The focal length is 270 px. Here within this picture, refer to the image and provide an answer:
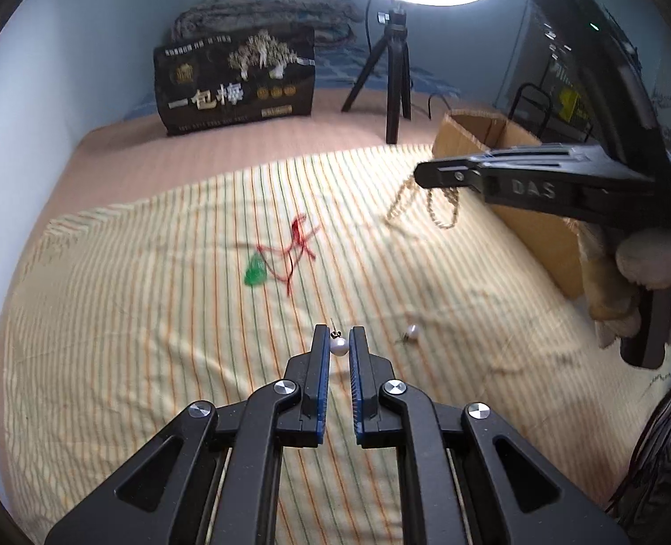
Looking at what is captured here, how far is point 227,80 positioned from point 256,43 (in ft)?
0.222

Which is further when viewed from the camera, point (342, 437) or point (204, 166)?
point (204, 166)

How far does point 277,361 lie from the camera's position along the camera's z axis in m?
0.163

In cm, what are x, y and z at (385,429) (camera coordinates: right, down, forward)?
(1.4, 4.5, 6.8)

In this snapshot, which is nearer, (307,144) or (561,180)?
(561,180)

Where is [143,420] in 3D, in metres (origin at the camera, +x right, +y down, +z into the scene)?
(-0.123, 0.097, 0.125)

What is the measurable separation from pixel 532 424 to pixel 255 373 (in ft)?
0.664

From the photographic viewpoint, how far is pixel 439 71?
1395 millimetres

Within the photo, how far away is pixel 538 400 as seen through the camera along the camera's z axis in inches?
5.90

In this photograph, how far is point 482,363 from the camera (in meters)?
0.169

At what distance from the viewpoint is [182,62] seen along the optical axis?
249 mm

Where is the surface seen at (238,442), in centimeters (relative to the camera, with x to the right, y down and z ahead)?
(-2.4, 4.3, 5.6)

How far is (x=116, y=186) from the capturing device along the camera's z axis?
9.83 inches

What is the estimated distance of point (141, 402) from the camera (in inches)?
5.16

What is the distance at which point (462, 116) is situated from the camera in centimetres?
29.2

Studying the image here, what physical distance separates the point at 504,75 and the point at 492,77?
0.137m

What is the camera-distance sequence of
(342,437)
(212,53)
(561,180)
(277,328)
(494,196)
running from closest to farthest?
(561,180)
(494,196)
(342,437)
(277,328)
(212,53)

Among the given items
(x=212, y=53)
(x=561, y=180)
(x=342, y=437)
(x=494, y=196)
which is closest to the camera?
(x=561, y=180)

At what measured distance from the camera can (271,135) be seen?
13.00 inches

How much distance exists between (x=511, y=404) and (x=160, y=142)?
0.512 metres

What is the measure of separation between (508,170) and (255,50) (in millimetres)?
368

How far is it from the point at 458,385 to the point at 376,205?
0.570ft

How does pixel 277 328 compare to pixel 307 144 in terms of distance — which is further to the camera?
pixel 307 144
